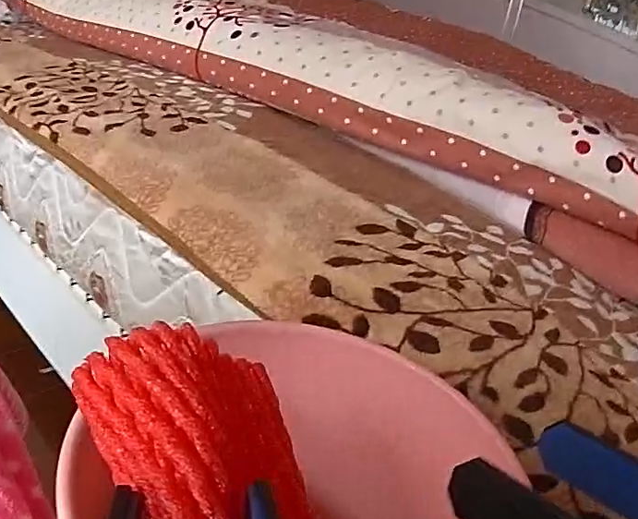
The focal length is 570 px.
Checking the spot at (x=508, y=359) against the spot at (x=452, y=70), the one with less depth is the spot at (x=508, y=359).
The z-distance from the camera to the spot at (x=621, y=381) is 15.6 in.
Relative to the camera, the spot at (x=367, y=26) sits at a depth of 60.1 in.
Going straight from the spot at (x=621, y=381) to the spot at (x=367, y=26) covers 53.4 in.
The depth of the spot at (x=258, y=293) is 17.3 in.
